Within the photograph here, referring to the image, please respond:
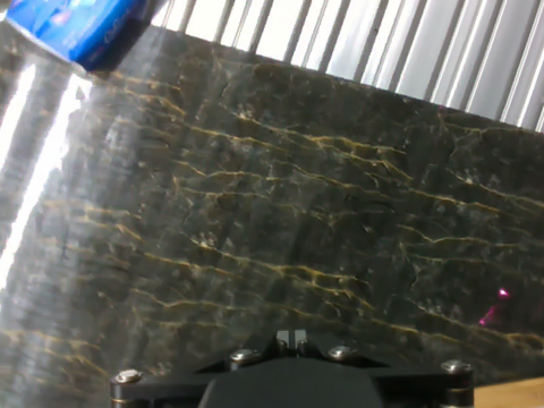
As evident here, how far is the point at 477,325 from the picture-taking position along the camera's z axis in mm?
540

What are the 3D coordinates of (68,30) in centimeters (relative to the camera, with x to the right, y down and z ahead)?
(-21.2, -18.2, 54.9)

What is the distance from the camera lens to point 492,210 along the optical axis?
21.27 inches

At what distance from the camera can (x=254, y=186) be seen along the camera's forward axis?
55.6 centimetres

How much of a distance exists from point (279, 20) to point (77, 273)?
34.9 cm

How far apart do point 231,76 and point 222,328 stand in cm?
27.2

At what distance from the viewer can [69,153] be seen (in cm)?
56.8

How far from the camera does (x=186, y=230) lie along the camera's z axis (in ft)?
1.834

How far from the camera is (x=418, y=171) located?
0.546m

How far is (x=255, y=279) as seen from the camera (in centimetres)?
55.4

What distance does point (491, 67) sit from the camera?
0.545 metres

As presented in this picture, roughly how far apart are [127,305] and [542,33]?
0.537m

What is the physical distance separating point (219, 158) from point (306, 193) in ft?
0.335

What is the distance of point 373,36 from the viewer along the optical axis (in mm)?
553

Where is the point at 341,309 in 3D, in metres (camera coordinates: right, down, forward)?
(0.075, 0.114, 0.548)

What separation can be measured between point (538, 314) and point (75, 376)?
50.0cm

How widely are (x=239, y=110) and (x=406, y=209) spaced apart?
21.0cm

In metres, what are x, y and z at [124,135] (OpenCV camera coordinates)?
(-0.159, -0.074, 0.565)
